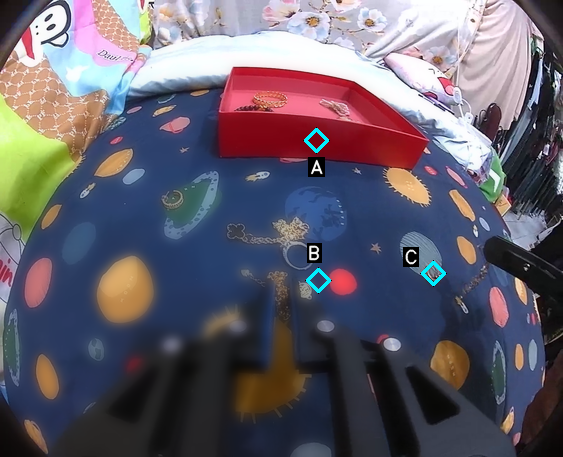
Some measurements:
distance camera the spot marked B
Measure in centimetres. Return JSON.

{"answer_cm": 13.5}

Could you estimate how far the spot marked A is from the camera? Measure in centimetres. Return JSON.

{"answer_cm": 19.5}

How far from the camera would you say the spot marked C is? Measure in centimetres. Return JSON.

{"answer_cm": 14.8}

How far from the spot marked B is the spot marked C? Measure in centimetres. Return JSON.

{"answer_cm": 10.5}

